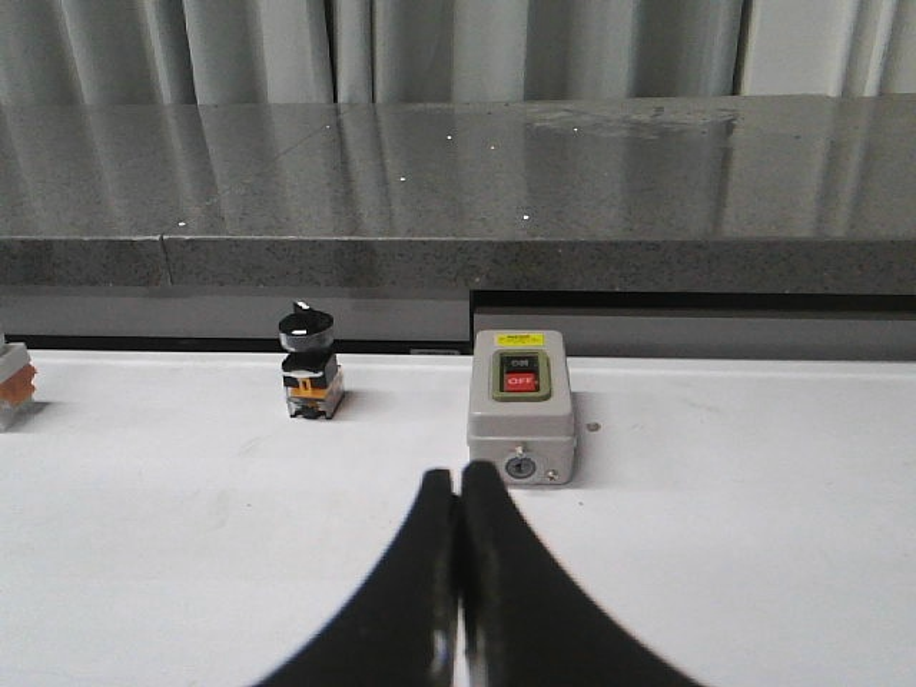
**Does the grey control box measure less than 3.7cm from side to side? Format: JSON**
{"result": false}

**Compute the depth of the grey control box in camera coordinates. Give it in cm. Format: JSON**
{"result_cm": 37.5}

